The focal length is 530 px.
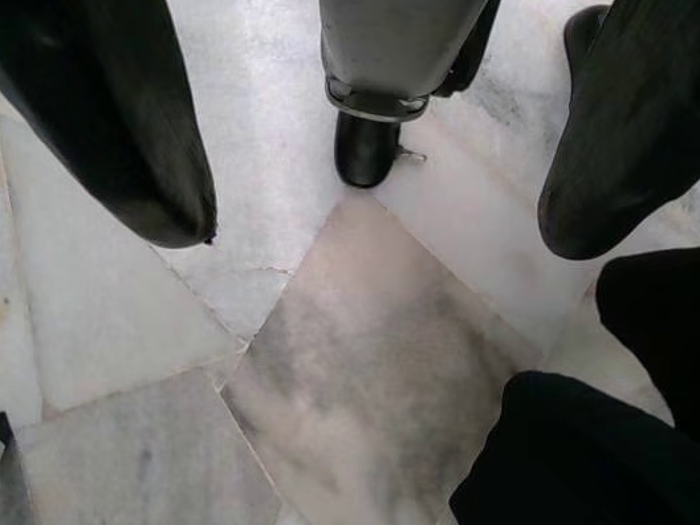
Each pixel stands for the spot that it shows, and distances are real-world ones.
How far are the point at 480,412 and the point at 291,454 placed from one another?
0.764 ft

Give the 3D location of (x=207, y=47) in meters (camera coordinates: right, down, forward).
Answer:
(-0.160, -0.242, 0.610)

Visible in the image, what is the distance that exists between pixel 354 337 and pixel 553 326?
240mm

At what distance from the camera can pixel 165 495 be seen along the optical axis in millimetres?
625

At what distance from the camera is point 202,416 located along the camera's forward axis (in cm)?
62.4

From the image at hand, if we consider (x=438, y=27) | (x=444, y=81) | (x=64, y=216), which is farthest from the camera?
(x=64, y=216)

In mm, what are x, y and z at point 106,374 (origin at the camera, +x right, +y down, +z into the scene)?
(-282, 130, 621)

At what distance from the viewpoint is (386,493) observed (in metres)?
0.630

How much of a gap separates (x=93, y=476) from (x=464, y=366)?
456 millimetres

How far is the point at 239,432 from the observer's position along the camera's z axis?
625 millimetres

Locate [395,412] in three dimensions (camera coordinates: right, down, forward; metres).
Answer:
(0.055, 0.180, 0.628)

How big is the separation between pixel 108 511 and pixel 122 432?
9.6 cm

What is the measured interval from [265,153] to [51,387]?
36.8 cm

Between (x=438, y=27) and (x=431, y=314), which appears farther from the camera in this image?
(x=431, y=314)

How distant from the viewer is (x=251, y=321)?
0.623 m

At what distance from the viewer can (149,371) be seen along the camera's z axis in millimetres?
622

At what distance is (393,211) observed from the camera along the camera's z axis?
62.2 centimetres

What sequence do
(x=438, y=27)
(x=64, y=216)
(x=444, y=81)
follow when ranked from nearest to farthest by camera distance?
(x=438, y=27), (x=444, y=81), (x=64, y=216)

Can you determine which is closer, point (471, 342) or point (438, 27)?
point (438, 27)

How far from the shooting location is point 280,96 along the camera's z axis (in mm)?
615

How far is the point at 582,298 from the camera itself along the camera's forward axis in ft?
2.058

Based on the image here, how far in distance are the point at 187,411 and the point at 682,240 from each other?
62.7 centimetres
